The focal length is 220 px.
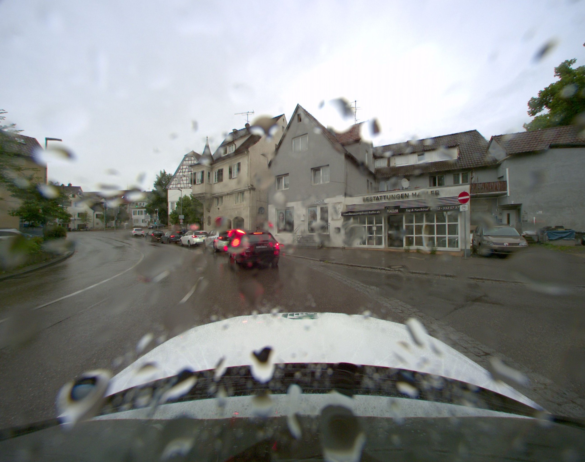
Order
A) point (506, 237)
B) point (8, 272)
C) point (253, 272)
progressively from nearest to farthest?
point (253, 272) → point (8, 272) → point (506, 237)

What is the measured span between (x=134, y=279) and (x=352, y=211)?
39.9 feet

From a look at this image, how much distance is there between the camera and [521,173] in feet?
58.0

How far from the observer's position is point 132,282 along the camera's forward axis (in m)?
6.78

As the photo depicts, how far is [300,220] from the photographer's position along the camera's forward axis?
18.1 metres

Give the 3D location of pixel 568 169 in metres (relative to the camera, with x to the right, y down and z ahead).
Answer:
(20.36, -4.47, 16.40)

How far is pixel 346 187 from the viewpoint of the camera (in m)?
16.0

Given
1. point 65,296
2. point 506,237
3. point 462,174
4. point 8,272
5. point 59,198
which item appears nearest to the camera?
point 65,296

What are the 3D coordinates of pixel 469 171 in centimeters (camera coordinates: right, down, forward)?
(1599, -532, 2029)

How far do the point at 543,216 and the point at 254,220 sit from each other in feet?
79.2

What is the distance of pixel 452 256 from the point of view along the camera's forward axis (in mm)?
11301

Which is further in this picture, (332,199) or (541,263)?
(332,199)

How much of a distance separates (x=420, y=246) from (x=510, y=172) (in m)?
13.1

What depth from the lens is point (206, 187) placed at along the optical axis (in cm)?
2579

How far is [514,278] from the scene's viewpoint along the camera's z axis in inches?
266

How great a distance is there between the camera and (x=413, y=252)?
12360mm

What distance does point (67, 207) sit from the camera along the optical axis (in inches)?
536

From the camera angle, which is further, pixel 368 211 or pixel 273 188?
pixel 273 188

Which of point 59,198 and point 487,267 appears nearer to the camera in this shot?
point 487,267

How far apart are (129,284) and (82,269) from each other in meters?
5.27

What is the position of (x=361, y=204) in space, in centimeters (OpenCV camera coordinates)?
(451, -168, 1512)

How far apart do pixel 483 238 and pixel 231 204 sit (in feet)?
70.8

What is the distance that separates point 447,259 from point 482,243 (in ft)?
6.17
